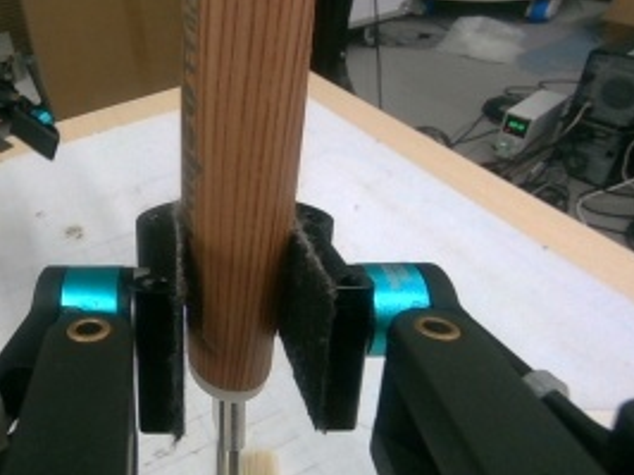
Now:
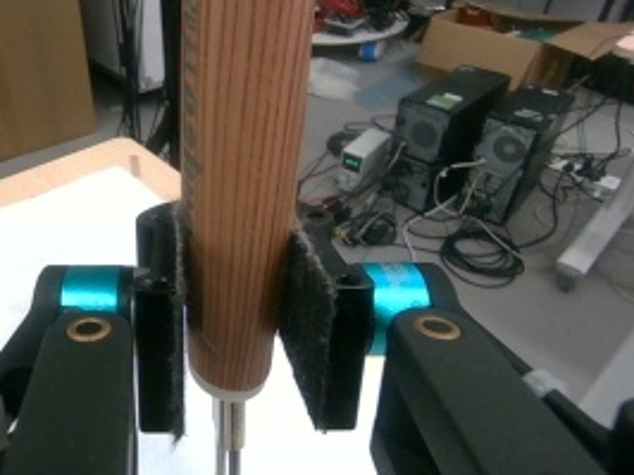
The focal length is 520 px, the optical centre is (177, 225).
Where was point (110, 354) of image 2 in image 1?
on the gripper
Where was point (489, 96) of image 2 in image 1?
out of view
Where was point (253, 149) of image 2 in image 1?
moved
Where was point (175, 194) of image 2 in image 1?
[347, 110]
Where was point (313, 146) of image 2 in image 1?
[464, 111]
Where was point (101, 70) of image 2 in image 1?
hidden
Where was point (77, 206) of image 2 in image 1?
hidden
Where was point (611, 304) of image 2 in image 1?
out of view
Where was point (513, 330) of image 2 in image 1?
out of view
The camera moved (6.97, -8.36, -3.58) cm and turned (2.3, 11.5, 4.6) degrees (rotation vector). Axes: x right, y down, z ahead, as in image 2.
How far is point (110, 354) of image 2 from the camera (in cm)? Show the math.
In image 1: it moves with the camera, so can't triangulate
Estimated depth ≈ 6.2 cm
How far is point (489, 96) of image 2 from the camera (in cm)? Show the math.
In image 1: out of view, so can't triangulate
Estimated depth ≈ 155.8 cm
